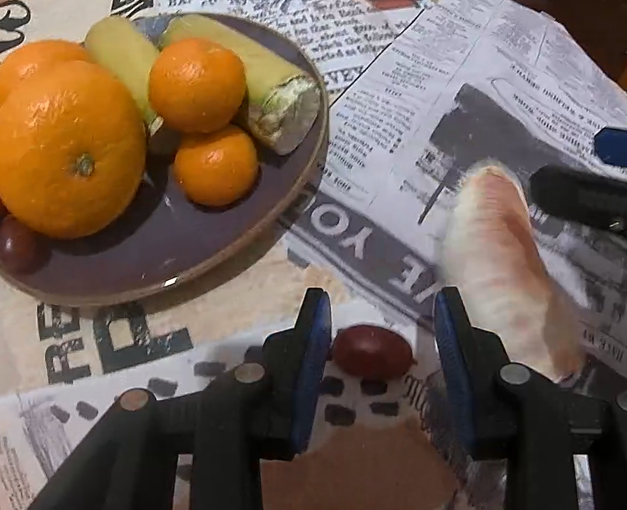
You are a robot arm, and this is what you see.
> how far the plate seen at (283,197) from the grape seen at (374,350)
6.4 centimeters
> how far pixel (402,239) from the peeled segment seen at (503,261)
4.6 centimeters
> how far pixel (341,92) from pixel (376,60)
3.7 centimeters
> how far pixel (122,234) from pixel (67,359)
5.7 centimeters
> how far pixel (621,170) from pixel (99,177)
27.4 centimeters
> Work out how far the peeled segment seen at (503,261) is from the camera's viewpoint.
13.4 centimeters
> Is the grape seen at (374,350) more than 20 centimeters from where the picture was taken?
No
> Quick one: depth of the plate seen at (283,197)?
14.5 centimeters
